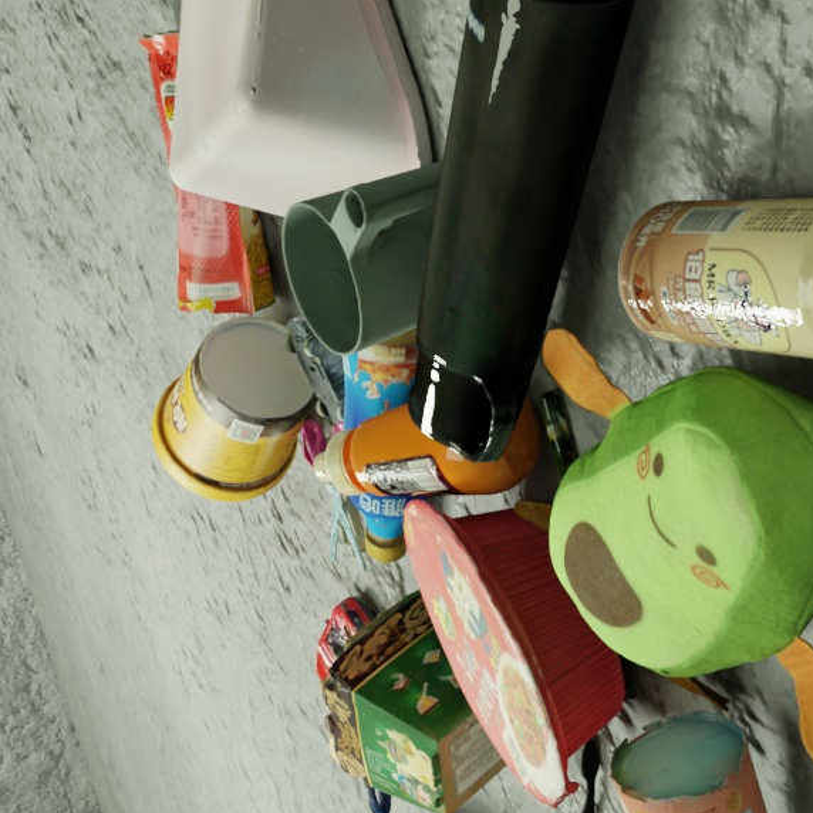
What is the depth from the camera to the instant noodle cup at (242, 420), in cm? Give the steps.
Edges: (235, 317), (234, 501)
Actual span parallel to the image plane ≈ 14.4 cm
Span in the image = √((235 − 234)² + (501 − 317)²) = 184 px
Focal length ≈ 1300 px
Depth = focal length × actual span ÷ span in the image = 1300 × 14.4 ÷ 184 = 101.7 cm
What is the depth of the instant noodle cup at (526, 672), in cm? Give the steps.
Edges: (408, 503), (575, 789)
Actual span parallel to the image plane ≈ 19.3 cm
Span in the image = √((575 − 408)² + (789 − 503)²) = 331 px
Depth = focal length × actual span ÷ span in the image = 1300 × 19.3 ÷ 331 = 75.8 cm
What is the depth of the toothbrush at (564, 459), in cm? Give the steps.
Edges: (546, 391), (640, 693)
Actual span parallel to the image plane ≈ 17.7 cm
Span in the image = √((640 − 546)² + (693 − 391)²) = 316 px
Depth = focal length × actual span ÷ span in the image = 1300 × 17.7 ÷ 316 = 72.8 cm
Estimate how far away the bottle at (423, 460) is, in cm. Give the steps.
Edges: (315, 459), (541, 452)
Actual span parallel to the image plane ≈ 13.2 cm
Span in the image = √((541 − 315)² + (459 − 452)²) = 226 px
Depth = focal length × actual span ÷ span in the image = 1300 × 13.2 ÷ 226 = 75.9 cm
